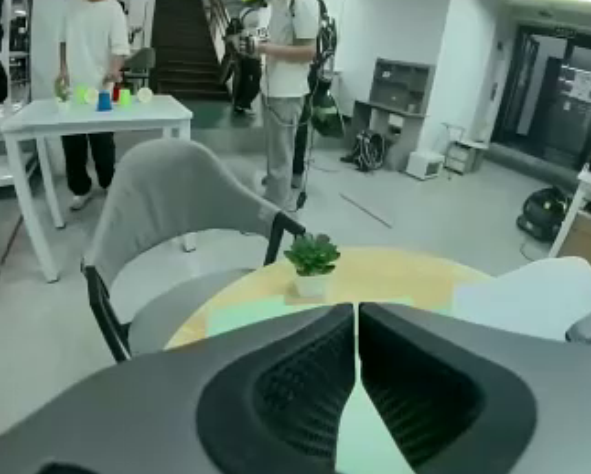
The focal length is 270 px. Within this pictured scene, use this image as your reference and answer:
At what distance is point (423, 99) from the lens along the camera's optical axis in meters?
2.73

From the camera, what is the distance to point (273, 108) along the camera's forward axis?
1454mm

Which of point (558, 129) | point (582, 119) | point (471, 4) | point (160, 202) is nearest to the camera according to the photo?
point (160, 202)

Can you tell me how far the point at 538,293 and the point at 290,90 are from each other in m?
1.45

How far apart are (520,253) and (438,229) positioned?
699 mm

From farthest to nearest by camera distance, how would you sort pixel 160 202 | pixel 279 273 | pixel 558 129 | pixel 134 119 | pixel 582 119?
pixel 558 129 > pixel 582 119 > pixel 134 119 > pixel 160 202 > pixel 279 273

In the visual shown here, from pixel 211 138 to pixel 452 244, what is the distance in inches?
99.41

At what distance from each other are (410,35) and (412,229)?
2548mm

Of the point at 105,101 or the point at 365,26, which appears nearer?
the point at 105,101

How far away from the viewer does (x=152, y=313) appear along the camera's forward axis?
69.0cm

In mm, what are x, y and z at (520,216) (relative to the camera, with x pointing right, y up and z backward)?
(2057, 96, -2059)

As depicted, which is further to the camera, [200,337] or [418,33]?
[418,33]

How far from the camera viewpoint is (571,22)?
2.04m

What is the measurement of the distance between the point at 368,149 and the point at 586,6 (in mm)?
3894

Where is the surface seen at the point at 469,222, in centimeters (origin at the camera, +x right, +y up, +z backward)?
(150.9, 7.7, -214.1)

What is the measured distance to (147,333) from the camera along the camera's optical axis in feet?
2.09

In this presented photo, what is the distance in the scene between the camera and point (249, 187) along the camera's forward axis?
2286 mm

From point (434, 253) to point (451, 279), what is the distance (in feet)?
4.74

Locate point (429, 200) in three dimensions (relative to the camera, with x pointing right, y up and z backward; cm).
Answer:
(128.9, 32.3, -247.0)

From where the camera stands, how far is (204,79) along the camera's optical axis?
427.5 cm

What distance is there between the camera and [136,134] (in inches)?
106.55

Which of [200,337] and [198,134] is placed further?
[198,134]

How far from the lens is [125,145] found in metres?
2.53
